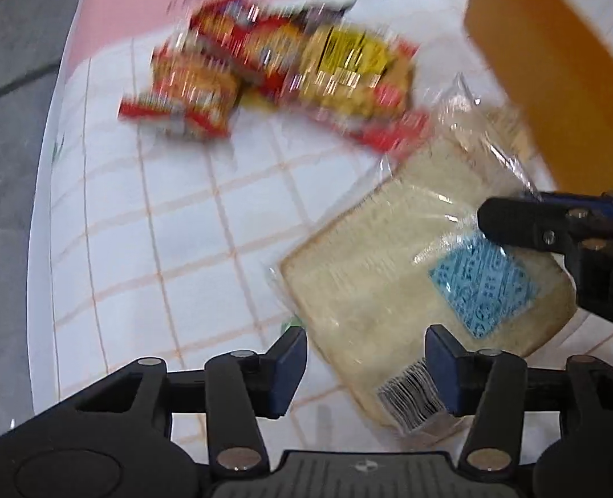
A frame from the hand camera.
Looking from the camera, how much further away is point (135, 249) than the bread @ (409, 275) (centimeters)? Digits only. 9.0
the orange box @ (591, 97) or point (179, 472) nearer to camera point (179, 472)
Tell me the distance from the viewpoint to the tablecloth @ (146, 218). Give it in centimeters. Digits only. 26.8
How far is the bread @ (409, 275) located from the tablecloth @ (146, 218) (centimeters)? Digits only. 18.2
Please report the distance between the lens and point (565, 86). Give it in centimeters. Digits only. 23.1
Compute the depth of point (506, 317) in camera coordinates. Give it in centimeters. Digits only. 16.2
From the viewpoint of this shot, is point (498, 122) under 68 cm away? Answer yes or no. Yes
